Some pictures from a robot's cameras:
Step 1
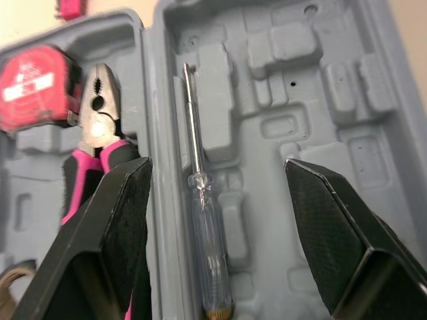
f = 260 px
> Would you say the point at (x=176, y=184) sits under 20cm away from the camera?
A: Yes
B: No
A
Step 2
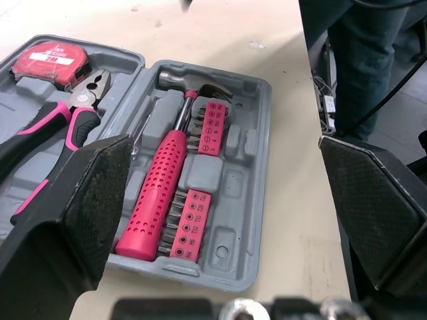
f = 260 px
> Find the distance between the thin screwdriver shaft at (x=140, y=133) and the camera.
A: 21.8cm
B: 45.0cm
A
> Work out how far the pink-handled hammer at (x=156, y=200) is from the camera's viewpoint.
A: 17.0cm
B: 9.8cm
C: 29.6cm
A
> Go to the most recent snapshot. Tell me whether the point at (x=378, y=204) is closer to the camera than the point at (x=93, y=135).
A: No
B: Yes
B
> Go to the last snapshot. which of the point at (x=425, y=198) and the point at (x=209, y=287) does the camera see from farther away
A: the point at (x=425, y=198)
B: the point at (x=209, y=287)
B
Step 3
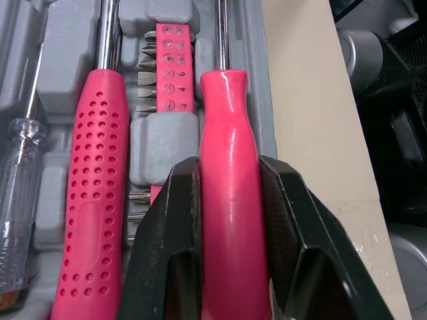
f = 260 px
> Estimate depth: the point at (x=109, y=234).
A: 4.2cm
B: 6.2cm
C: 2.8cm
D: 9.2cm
D
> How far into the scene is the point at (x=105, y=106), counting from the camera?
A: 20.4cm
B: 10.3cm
B
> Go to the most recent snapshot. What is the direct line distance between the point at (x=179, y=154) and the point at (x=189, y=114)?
1.8cm
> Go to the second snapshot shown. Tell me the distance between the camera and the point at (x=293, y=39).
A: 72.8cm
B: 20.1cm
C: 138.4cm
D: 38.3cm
D
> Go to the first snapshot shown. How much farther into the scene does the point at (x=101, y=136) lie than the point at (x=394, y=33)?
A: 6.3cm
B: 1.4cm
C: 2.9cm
C
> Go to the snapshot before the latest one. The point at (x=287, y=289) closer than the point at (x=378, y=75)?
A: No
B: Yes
B
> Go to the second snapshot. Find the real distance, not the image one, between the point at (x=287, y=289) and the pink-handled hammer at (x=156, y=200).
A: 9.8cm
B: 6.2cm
A
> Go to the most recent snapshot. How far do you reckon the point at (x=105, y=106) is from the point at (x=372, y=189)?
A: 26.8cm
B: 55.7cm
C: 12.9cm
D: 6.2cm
C
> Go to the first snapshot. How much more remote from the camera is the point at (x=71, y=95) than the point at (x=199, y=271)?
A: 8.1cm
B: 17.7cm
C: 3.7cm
C
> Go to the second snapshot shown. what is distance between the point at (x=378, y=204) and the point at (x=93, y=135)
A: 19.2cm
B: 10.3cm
A
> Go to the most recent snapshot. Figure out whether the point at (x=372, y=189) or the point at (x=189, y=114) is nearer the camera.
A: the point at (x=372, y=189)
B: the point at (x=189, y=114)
B
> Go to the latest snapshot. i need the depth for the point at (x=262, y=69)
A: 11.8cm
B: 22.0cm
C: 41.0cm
A
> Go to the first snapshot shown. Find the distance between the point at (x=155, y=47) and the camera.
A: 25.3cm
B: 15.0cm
B
